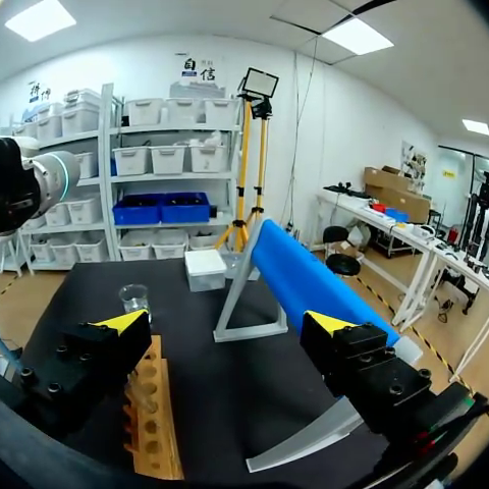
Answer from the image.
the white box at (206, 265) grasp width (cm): 10.5
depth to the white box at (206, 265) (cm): 59.5
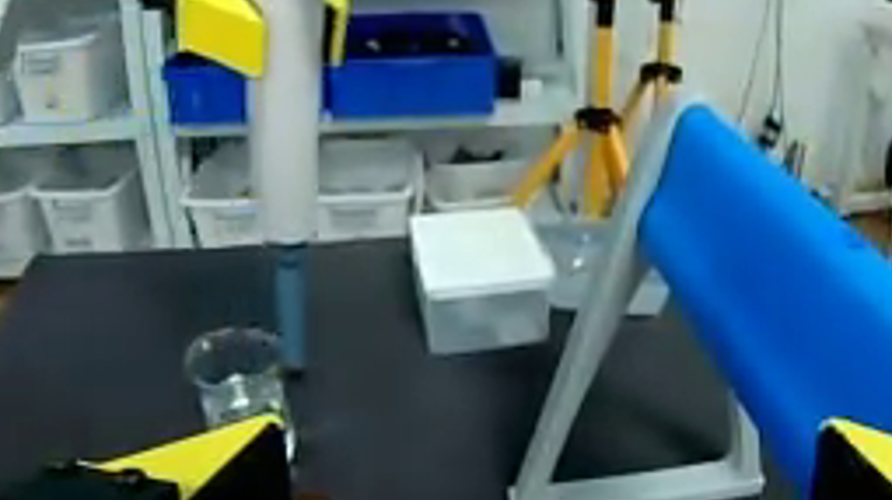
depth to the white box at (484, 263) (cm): 59.3
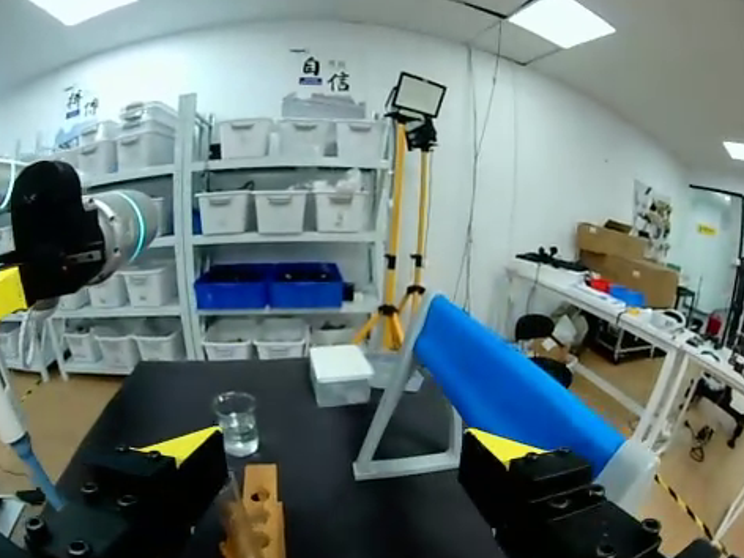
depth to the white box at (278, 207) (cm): 164.7
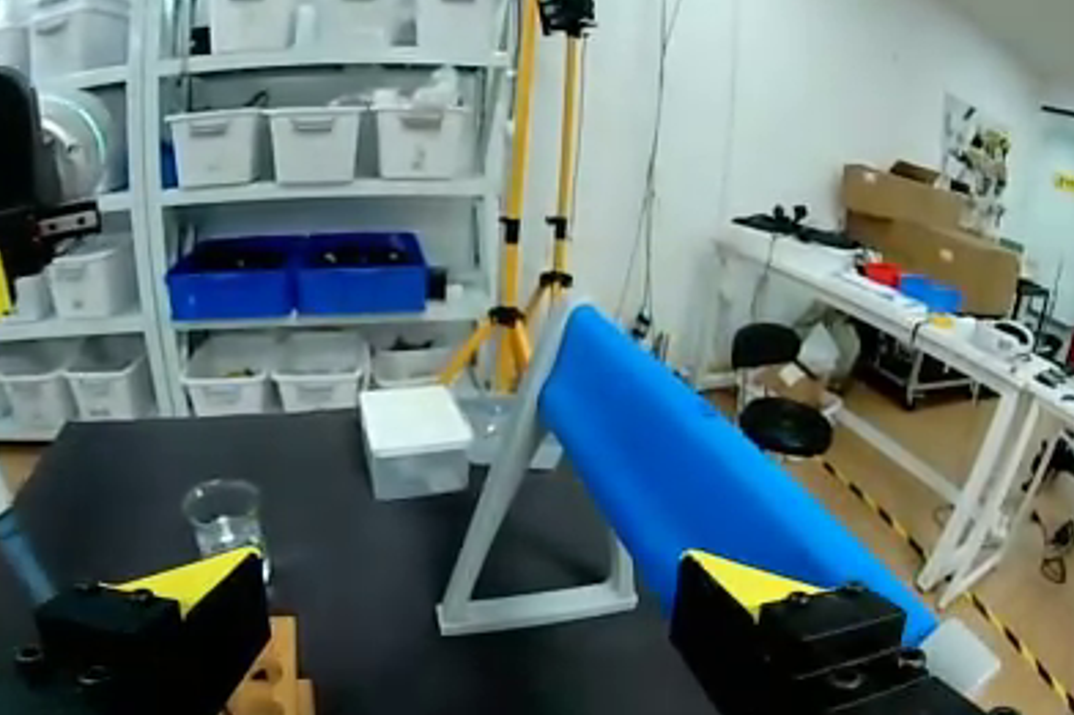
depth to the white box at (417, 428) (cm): 59.4
